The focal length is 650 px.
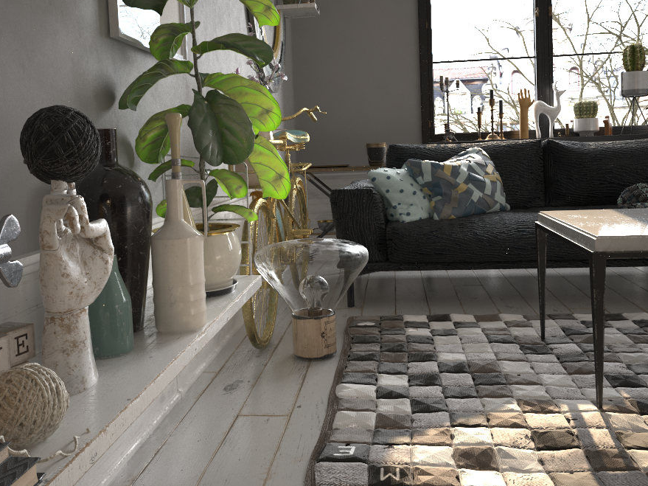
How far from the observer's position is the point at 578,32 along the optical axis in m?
33.3

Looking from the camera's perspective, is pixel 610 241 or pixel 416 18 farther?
pixel 416 18

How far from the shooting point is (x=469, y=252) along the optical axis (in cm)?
307

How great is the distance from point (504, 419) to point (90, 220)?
121 centimetres

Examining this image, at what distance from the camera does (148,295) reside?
1.83 metres

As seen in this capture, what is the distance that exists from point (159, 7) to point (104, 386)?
903 mm

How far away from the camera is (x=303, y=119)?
4769mm

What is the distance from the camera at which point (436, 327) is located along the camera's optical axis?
2.78 meters

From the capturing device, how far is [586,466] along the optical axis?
5.17 ft

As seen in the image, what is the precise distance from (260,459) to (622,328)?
1655 mm

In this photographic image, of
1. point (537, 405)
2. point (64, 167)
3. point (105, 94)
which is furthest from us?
point (537, 405)

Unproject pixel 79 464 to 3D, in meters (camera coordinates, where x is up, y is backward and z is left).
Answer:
(-0.29, -0.88, 0.32)

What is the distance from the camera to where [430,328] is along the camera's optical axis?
277 cm

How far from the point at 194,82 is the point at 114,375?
1481 millimetres

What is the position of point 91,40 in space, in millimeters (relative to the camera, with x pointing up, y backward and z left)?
(497, -1559, 573)

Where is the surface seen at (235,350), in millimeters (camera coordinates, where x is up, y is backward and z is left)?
(-421, -2611, 349)

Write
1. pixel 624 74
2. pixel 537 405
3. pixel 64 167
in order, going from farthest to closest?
pixel 624 74 → pixel 537 405 → pixel 64 167

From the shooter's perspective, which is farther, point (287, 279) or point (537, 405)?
point (287, 279)

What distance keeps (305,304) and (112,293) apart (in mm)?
1171

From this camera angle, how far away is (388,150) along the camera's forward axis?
12.2 ft

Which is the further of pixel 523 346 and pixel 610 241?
pixel 523 346

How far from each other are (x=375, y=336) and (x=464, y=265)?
707mm

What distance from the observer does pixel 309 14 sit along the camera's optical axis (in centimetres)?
426
